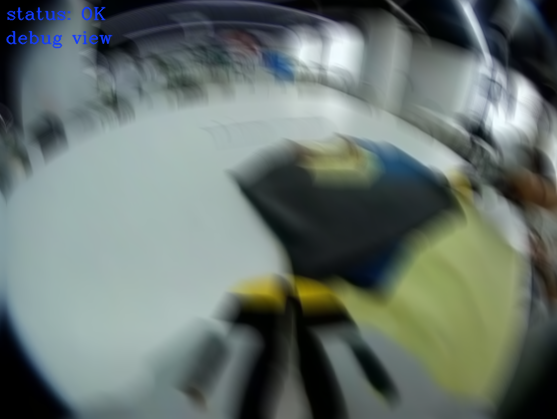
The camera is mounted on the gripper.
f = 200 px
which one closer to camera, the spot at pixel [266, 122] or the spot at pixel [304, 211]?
spot at pixel [304, 211]
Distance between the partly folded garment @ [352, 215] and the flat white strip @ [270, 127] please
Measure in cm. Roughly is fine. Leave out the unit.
28
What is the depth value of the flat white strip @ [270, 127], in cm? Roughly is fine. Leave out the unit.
38
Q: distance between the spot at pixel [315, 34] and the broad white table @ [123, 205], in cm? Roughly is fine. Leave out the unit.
719
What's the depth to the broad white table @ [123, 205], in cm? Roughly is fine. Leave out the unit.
19
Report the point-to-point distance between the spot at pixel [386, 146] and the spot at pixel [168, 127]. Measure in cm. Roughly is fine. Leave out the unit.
52
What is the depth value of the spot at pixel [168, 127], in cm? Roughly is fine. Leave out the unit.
39
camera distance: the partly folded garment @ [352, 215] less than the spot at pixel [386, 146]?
Yes
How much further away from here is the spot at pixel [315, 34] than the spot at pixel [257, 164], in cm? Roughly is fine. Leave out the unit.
406
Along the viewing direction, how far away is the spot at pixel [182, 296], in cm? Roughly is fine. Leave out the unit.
12
